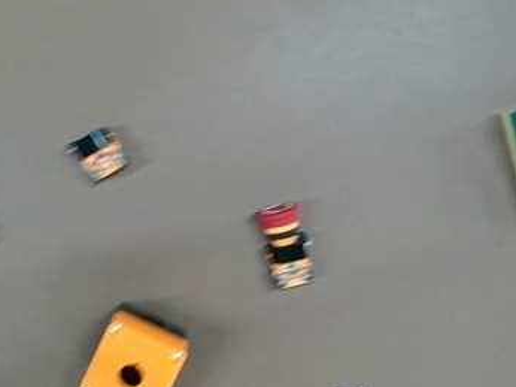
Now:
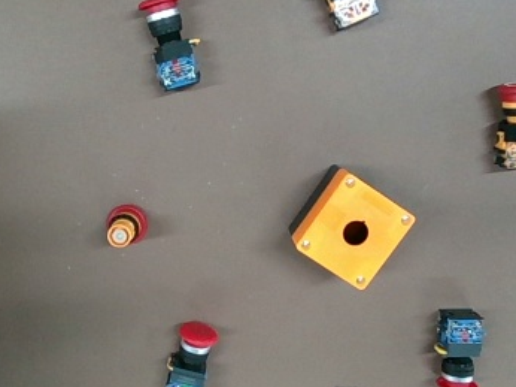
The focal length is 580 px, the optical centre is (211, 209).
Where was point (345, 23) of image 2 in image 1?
[102, 175]
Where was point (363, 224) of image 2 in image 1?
[136, 367]
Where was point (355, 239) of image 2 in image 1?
[132, 382]
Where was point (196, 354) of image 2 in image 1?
out of view
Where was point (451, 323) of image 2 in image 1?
out of view
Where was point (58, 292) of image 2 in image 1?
out of view
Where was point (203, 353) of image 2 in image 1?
out of view
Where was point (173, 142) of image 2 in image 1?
out of view
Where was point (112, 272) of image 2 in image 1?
out of view
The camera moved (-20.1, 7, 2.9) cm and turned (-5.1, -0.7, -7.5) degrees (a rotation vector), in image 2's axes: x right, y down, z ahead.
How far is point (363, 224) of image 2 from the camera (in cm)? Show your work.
In image 1: (136, 367)
Lens distortion: small
With the camera's turn undone = (136, 367) rotated by (5.1, 0.7, 7.5) degrees = (128, 302)
Disparity in x = 128 − 363 = -235 px
Pixels from centre = 128 − 211 = -83 px
Depth = (focal length × move right − pixels from centre × move ahead) ÷ disparity = (580 × (-20.1) − (-83) × 2.9) ÷ (-235) = (-11658 − (-240.7)) ÷ (-235) = -11417.3 ÷ (-235) = 48.6 cm
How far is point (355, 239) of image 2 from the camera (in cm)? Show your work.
In image 1: (132, 382)
Lens distortion: small
With the camera's turn undone = (132, 382) rotated by (5.1, 0.7, 7.5) degrees = (123, 316)
Disparity in x = 123 − 355 = -232 px
Pixels from centre = 123 − 211 = -88 px
Depth = (focal length × move right − pixels from centre × move ahead) ÷ disparity = (580 × (-20.1) − (-88) × 2.9) ÷ (-232) = (-11658 − (-255.2)) ÷ (-232) = -11402.8 ÷ (-232) = 49.1 cm
